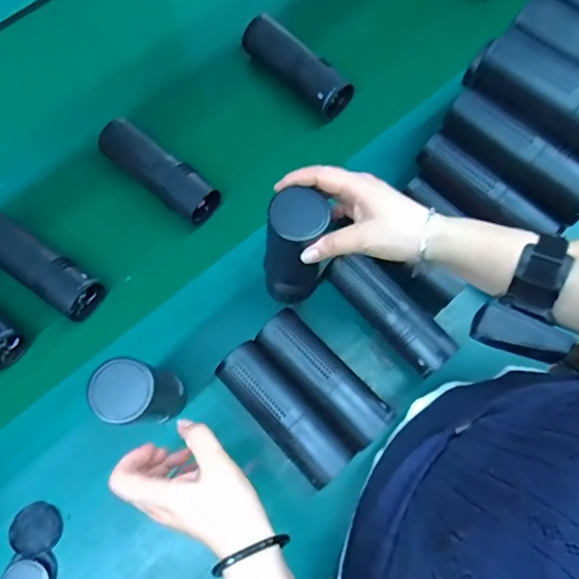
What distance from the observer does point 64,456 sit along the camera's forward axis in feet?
1.877

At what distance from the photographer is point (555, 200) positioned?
1.681ft

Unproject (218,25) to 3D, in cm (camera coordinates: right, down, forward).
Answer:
(-24.4, -90.9, 172.3)

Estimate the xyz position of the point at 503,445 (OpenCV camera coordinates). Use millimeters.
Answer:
(113, 82, 265)

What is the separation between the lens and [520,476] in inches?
8.79

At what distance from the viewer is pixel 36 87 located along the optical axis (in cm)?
168.6

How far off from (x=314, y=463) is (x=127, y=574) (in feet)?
0.749

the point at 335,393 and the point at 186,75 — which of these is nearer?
the point at 335,393

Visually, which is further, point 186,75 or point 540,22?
point 186,75

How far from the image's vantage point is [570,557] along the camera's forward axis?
173mm

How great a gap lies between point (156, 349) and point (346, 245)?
1.181 feet

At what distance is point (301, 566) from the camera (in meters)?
0.550

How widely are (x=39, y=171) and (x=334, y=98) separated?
1437mm

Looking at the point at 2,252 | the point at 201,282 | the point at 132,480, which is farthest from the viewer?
the point at 201,282

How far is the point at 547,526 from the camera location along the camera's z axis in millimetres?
187

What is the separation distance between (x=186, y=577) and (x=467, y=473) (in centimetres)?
37.1

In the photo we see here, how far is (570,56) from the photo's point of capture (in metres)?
0.484

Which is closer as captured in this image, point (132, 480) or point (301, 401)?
point (132, 480)

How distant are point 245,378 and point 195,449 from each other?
13.4 cm

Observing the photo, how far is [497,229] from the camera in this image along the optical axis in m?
0.403

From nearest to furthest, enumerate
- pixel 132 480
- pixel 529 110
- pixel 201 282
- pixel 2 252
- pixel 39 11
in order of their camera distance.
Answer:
pixel 132 480 < pixel 529 110 < pixel 2 252 < pixel 201 282 < pixel 39 11

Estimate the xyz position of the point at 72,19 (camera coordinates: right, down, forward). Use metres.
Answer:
(-0.725, -0.900, 1.666)

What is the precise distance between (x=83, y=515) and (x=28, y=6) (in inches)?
66.74
